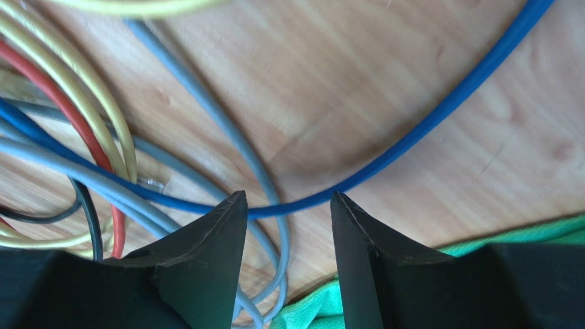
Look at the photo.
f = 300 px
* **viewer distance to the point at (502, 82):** 4.4 inches.
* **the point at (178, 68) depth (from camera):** 5.1 inches.
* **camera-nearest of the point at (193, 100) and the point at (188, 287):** The point at (188, 287).
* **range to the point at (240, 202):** 5.1 inches.
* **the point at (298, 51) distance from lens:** 4.6 inches.
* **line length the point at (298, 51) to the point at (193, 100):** 2.2 inches.
